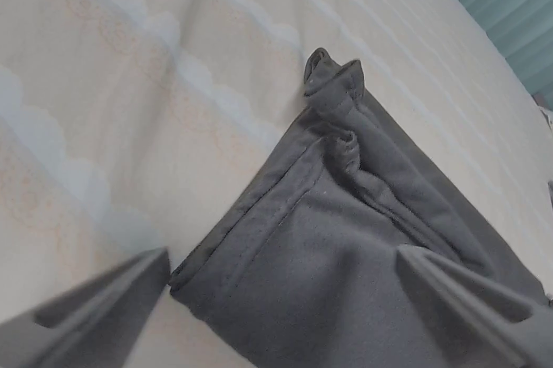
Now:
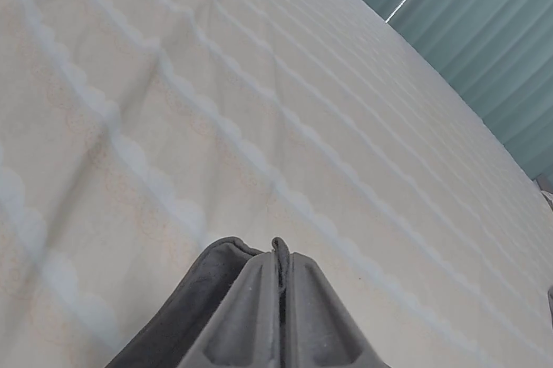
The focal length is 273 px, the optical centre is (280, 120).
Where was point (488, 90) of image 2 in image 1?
[490, 7]
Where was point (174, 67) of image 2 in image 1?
out of view
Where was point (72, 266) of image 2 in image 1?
[201, 63]
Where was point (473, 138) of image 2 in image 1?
[478, 42]
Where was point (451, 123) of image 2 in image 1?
[459, 24]
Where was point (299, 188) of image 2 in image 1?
[356, 34]
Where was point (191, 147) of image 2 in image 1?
out of view
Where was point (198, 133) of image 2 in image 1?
out of view
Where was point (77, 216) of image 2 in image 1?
[196, 26]
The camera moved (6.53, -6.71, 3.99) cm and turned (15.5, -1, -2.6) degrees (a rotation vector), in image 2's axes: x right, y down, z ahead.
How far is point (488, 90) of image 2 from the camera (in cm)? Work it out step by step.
Match in image 1: (490, 7)
Lens distortion: too large to triangulate
Depth ~ 125.0 cm
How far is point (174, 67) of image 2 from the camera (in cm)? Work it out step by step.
Match in image 1: out of view, so can't triangulate
Depth ~ 23.6 cm
